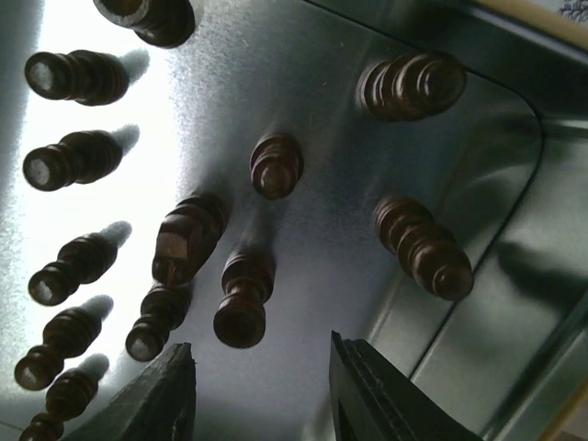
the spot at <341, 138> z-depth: 0.119 meters
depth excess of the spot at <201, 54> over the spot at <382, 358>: 0.030 meters
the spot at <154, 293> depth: 0.125 meters
